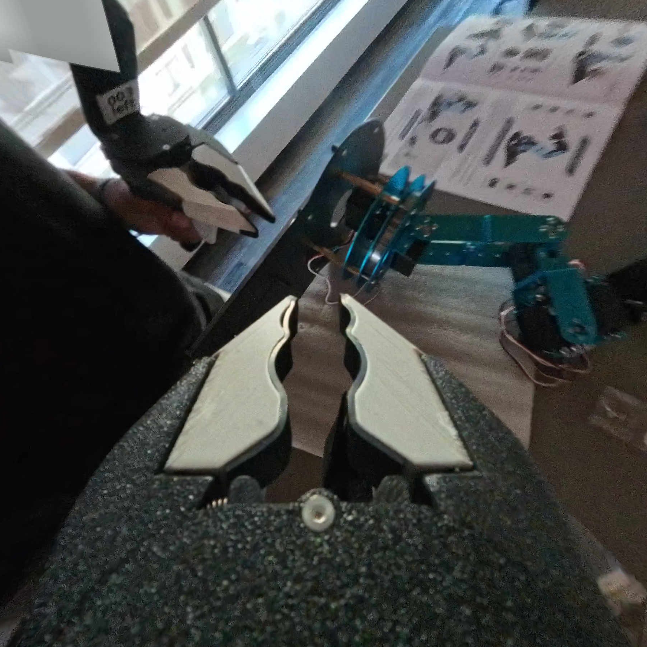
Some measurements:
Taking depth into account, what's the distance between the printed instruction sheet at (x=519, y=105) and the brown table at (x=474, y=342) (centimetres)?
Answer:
About 37.0cm.
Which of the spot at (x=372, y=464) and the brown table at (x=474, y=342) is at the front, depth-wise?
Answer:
Pretty sure it's the spot at (x=372, y=464).
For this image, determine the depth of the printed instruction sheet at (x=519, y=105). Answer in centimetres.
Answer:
Somewhere near 41.9cm.
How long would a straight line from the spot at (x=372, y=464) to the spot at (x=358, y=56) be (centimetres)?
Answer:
My estimate is 314.6cm.
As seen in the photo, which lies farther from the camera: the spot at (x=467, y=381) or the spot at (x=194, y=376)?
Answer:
The spot at (x=467, y=381), it's more distant.
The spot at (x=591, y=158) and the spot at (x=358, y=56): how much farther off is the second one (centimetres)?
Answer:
The gap is 198.4cm.
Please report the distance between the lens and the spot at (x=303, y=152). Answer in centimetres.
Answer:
Approximately 213.2cm.
